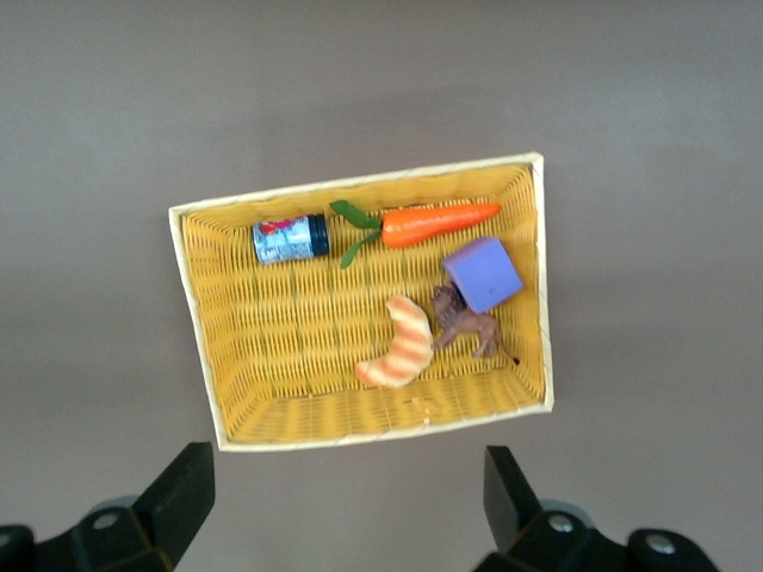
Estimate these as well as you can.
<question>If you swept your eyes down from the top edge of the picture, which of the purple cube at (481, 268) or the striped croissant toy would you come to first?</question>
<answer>the purple cube</answer>
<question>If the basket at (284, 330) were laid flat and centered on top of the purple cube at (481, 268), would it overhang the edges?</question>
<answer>yes</answer>
